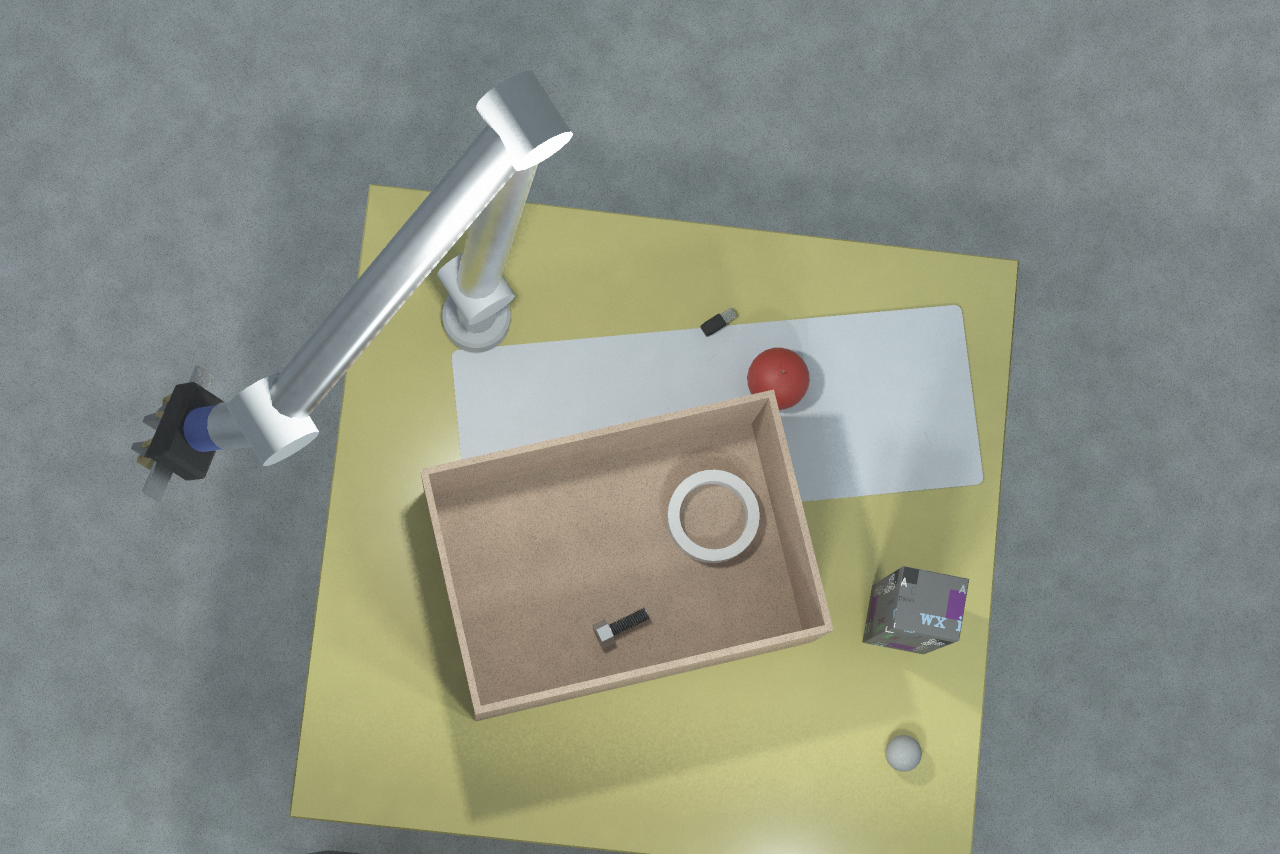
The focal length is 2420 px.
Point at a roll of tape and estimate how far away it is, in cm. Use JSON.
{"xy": [733, 486], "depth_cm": 267.4}
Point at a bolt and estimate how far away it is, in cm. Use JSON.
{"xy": [618, 627], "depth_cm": 264.7}
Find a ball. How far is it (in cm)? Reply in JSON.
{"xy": [903, 753], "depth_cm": 262.8}
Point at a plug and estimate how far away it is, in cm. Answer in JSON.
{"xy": [717, 322], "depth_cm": 271.7}
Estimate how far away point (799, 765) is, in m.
2.658
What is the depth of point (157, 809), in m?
3.516
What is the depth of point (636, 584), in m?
2.674
